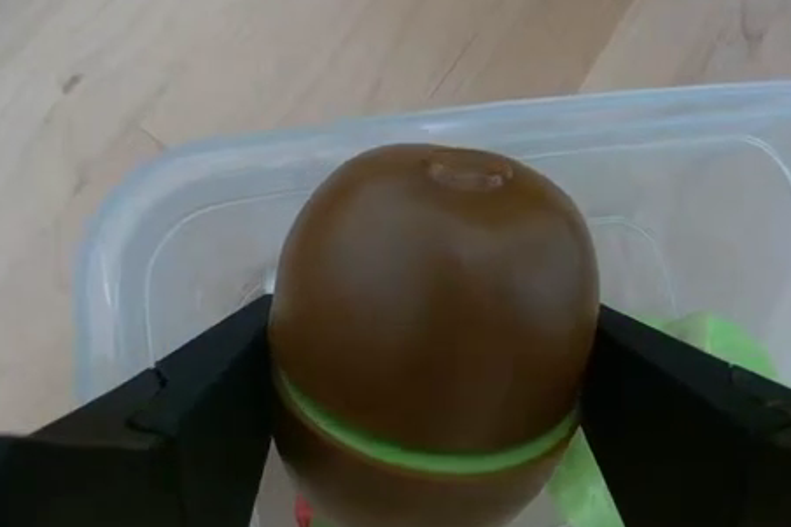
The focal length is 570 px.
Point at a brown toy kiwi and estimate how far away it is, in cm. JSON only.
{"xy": [436, 300], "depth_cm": 7.5}
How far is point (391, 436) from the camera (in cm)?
7.7
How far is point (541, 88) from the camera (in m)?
0.175
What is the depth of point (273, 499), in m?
0.137
